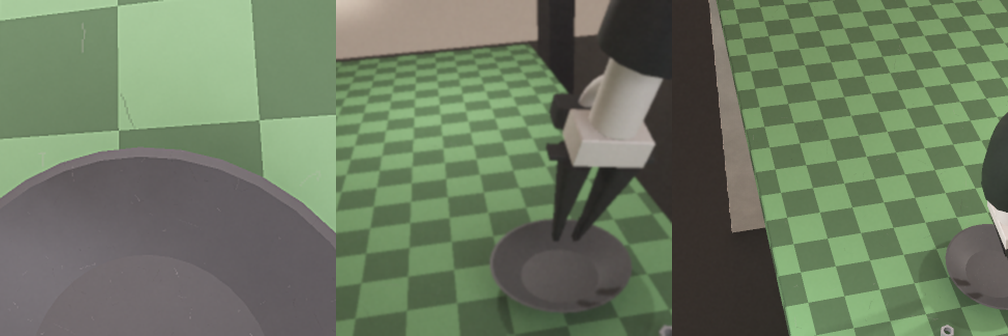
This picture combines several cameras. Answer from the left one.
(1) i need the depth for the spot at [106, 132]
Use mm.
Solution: 169 mm.
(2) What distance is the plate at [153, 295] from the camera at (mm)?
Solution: 151 mm.
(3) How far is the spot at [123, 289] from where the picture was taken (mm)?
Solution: 153 mm.
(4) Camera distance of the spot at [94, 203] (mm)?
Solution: 148 mm.
